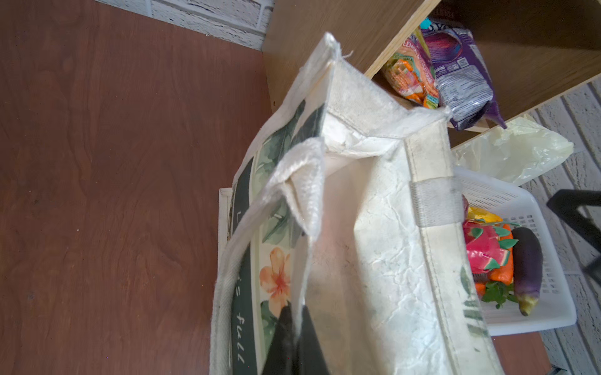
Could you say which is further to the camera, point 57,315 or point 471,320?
point 57,315

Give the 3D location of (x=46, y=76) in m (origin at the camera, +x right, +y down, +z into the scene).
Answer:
(-0.320, -0.144, 0.271)

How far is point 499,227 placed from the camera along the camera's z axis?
426 mm

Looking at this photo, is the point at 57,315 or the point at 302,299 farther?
the point at 57,315

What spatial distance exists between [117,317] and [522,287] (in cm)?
67.6

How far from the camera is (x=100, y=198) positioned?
10.11 inches

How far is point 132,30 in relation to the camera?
33.7cm

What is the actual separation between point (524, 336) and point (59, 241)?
91.6cm

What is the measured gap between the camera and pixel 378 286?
0.536 ft

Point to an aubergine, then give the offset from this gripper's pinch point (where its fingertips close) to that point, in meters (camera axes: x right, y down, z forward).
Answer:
(526,266), offset (0.484, 0.086, 0.344)

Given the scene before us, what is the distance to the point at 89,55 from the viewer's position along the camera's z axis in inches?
11.82

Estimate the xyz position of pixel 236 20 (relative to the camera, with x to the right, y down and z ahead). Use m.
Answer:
(-0.109, -0.308, 0.396)

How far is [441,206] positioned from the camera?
168mm

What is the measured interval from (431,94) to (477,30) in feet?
0.797

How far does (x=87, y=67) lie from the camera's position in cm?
29.4

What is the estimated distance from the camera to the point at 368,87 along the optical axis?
0.136 meters

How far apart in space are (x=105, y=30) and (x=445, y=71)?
498 mm

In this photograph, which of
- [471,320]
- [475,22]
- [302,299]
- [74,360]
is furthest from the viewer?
[475,22]
